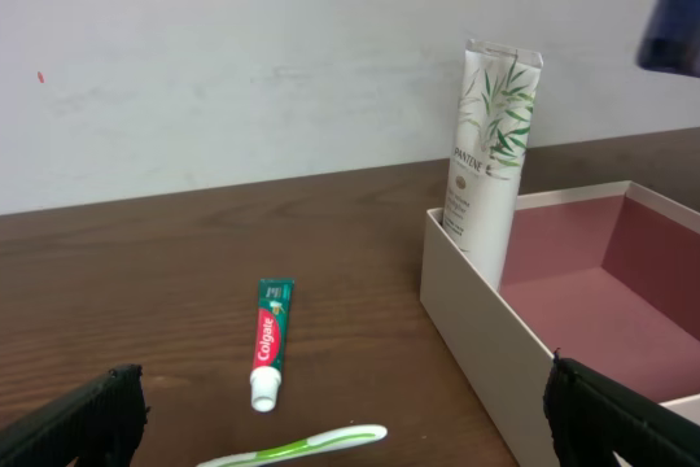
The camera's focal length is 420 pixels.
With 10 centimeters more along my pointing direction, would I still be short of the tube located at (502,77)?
yes

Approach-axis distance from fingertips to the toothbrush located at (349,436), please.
about 4.3 inches

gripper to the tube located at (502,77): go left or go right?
right

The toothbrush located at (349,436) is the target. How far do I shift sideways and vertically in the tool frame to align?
0.3 inches right, 6.1 inches down

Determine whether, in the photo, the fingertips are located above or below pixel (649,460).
above

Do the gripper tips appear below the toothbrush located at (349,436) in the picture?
no

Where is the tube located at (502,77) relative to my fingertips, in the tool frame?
3.9 inches right, 1.8 inches up, 7.6 inches forward

